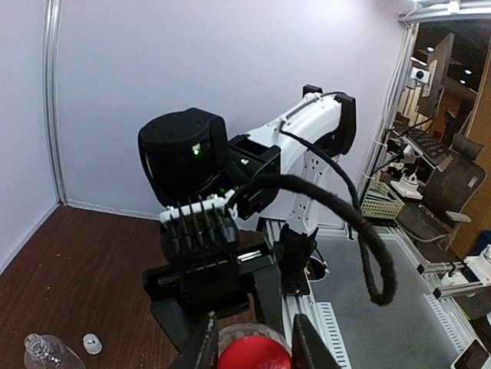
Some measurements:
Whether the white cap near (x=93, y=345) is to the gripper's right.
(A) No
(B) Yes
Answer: (A)
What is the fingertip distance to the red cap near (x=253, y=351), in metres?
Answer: 0.013 m
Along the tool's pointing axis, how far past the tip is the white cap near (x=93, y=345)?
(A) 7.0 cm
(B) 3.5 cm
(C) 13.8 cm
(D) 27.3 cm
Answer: (C)
